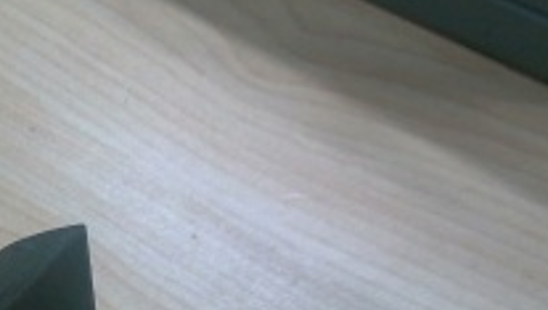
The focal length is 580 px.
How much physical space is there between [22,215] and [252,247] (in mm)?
68

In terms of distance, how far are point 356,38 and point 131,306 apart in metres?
0.110

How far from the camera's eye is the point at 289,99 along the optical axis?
0.182 m

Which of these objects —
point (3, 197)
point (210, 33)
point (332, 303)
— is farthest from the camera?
point (210, 33)

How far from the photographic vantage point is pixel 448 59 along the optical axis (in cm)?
18.4

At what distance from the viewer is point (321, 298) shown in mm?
146

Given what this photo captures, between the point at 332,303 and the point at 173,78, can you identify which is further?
the point at 173,78

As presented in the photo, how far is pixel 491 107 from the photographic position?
17.2 cm

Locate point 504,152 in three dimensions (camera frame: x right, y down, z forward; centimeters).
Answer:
(6.6, -0.1, 16.4)

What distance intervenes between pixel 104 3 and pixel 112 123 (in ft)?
0.176

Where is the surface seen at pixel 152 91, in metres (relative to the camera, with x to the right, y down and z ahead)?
(-0.039, -0.020, 0.189)

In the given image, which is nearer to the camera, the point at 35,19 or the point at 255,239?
the point at 255,239

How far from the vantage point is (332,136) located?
0.173 m

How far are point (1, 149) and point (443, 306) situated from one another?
13.9 cm

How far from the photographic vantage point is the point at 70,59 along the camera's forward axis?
0.656 feet

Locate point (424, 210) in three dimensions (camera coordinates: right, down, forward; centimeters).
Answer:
(4.2, 1.5, 15.6)

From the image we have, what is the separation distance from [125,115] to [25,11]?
0.065 metres

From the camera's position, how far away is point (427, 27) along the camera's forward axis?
0.188 m

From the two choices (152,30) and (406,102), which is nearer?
(406,102)

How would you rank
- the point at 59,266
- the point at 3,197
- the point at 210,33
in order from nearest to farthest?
the point at 59,266, the point at 3,197, the point at 210,33

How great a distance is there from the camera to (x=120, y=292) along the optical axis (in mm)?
152

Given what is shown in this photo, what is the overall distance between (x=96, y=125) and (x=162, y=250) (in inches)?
1.97

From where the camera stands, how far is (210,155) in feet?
0.569
